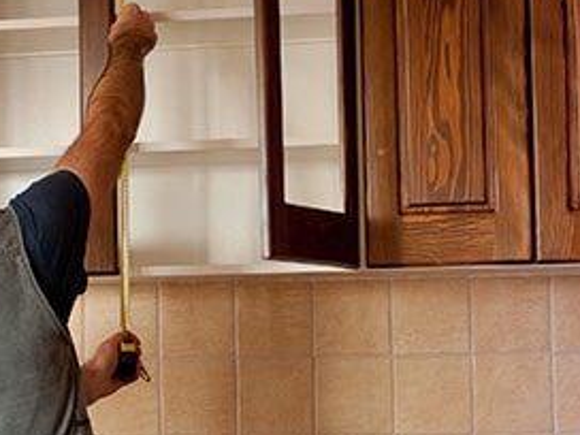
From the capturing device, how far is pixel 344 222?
274 centimetres

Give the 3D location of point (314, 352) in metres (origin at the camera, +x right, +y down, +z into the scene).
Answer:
(0.05, 0.26, 3.05)

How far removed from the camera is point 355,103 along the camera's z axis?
2.82m

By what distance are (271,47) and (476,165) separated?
46 centimetres

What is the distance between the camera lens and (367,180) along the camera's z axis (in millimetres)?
2803

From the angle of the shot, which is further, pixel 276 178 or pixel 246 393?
pixel 246 393

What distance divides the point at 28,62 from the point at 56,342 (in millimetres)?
1096

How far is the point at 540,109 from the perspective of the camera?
9.16 feet

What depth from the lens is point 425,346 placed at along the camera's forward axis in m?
3.05

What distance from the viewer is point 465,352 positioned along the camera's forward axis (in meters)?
3.04

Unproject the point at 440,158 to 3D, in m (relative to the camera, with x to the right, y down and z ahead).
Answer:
(0.26, -0.10, 2.79)

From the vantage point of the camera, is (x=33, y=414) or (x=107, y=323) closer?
(x=33, y=414)

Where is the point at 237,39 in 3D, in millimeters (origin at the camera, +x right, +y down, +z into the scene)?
(-101, -340, 3072)

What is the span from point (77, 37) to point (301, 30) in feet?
1.39

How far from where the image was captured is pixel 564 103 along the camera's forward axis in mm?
2792

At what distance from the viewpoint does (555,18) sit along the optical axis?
2.81 metres

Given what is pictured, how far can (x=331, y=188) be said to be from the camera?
10.1 ft

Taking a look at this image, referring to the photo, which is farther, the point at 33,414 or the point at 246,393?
the point at 246,393

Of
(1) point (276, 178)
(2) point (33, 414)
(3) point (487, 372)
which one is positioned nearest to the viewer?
(2) point (33, 414)

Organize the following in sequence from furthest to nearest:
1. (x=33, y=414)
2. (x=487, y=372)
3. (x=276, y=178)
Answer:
(x=487, y=372), (x=276, y=178), (x=33, y=414)

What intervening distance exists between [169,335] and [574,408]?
0.77 meters

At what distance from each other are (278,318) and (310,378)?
13cm

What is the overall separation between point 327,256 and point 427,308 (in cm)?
44
